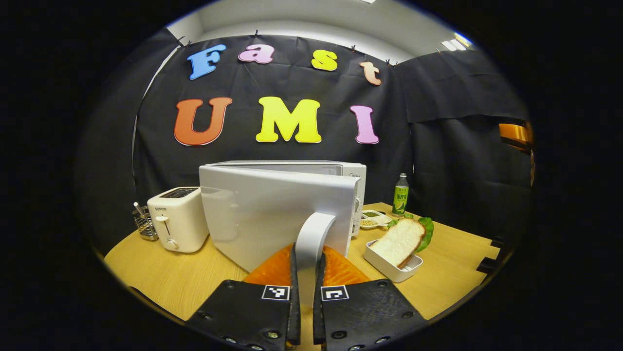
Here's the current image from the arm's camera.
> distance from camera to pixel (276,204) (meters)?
0.159 meters
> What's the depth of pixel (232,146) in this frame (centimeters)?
66.6 centimeters
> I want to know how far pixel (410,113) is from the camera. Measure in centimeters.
87.6 centimeters
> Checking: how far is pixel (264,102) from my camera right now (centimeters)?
69.7 centimeters
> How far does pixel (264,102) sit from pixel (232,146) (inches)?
12.3 inches
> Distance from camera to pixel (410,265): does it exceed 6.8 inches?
Yes
